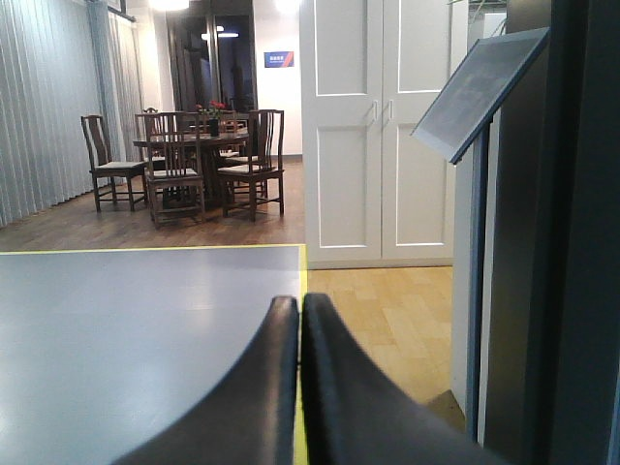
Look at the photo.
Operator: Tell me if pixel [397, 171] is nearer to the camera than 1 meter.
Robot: No.
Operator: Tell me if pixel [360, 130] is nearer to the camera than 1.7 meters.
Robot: No.
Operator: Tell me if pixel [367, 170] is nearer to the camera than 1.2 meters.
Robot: No.
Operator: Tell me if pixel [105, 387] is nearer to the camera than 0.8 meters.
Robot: No.
